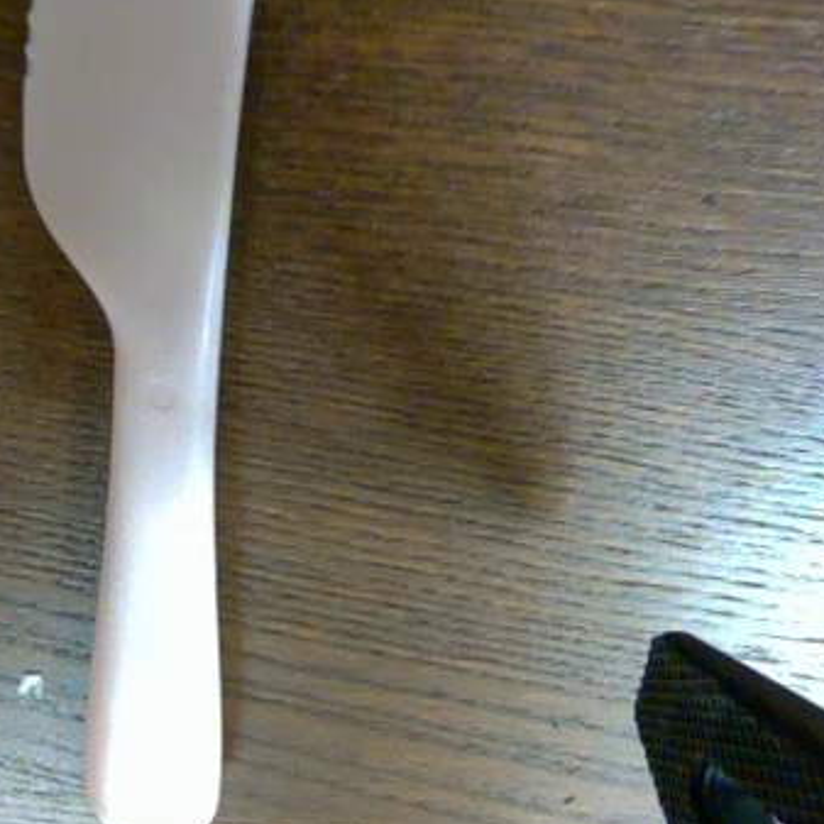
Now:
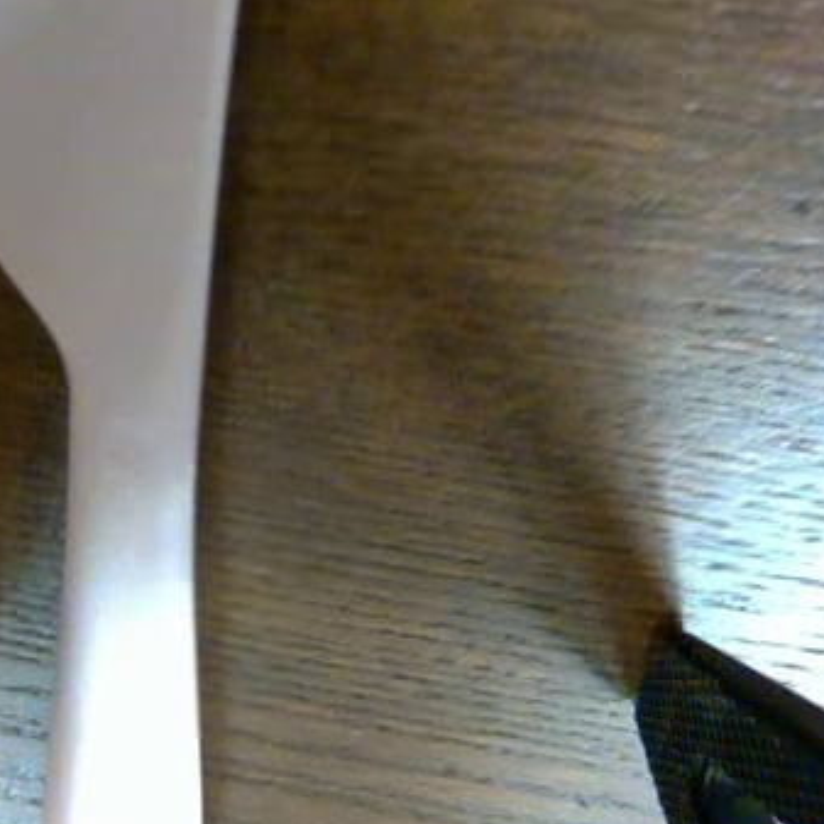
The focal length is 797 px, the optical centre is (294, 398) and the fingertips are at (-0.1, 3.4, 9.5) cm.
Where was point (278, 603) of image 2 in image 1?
[286, 538]
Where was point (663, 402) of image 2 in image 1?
[605, 362]
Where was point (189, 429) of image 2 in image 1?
[211, 385]
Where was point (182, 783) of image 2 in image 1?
[205, 711]
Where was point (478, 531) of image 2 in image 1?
[454, 475]
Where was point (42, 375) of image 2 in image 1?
[91, 341]
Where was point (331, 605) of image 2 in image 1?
[331, 540]
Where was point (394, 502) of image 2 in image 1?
[382, 449]
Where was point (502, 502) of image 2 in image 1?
[473, 449]
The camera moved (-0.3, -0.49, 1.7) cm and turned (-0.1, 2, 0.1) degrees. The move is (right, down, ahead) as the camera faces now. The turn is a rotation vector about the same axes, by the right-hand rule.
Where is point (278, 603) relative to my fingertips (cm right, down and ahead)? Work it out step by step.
Match in image 1: (286, 538)
Lens distortion: small
With the camera's turn undone = (286, 538) rotated by (0.1, -2, -0.1) degrees = (258, 537)
Disparity in y = 537 - 603 = -66 px
Pixels from centre = 537 - 398 = 139 px
Depth = (focal length × move down - pixels from centre × move ahead) / disparity = (797 × (-0.49) - 139 × 1.7) / (-66) = (-390.53 - 236.3) / (-66) = -626.83 / (-66) = 9.5 cm
Right of the camera = (x - centre x) × depth / focal length = (278 - 294) × 9.5 / 797 = -0.2 cm
Down from the camera = (y - centre y) × depth / focal length = (603 - 398) × 9.5 / 797 = 2.4 cm
Offset = (right, down, depth) - fingertips = (-0.2, 2.4, 9.5) - (-0.1, 3.4, 9.5) = (-0.1, -1.0, 0.0) cm
Between the fingers? yes
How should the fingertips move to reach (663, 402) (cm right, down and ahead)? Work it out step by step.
Match in image 1: (605, 362)
Lens distortion: small
With the camera's turn undone = (605, 362) rotated by (0.1, -2, -0.1) degrees = (573, 361)
Disparity in x = 573 - 663 = -90 px
Pixels from centre = 573 - 294 = 279 px
Depth = (focal length × move right - pixels from centre × move ahead) / disparity = (797 × (-0.3) - 279 × 1.7) / (-90) = (-239.1 - 474.3) / (-90) = -713.4 / (-90) = 7.9 cm
Right of the camera = (x - centre x) × depth / focal length = (663 - 294) × 7.9 / 797 = 3.7 cm
Down from the camera = (y - centre y) × depth / focal length = (402 - 398) × 7.9 / 797 = 0.0 cm
Offset = (right, down, depth) - fingertips = (3.7, 0.0, 7.9) - (-0.1, 3.4, 9.5) = (3.8, -3.4, -1.6) cm
Between the fingers? no
